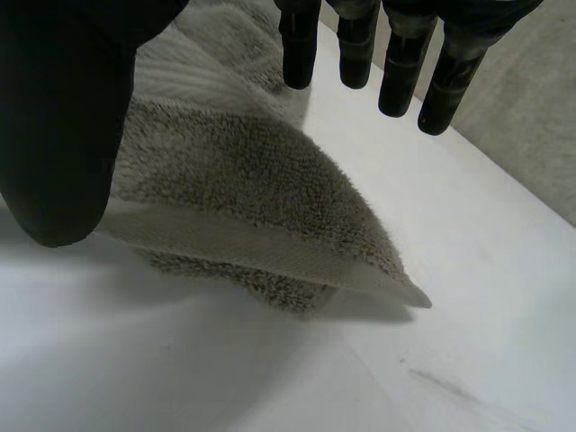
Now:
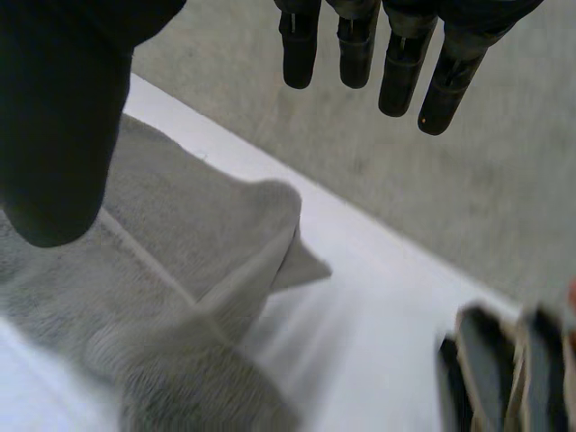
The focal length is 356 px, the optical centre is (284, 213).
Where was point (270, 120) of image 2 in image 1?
[485, 102]
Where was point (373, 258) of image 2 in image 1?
out of view
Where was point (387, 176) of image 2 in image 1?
out of view
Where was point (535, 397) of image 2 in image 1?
out of view
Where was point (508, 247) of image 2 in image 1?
out of view
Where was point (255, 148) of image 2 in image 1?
[456, 131]
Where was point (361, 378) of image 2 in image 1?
out of view
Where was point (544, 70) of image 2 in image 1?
out of view
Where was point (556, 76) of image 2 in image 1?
out of view
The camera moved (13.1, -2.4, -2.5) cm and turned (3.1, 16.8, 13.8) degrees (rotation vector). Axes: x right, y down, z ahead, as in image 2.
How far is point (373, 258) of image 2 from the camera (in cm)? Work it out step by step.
In image 1: out of view, so can't triangulate
Depth ~ 50.6 cm
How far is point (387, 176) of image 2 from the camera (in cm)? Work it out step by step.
In image 1: out of view, so can't triangulate
Depth ~ 62.7 cm
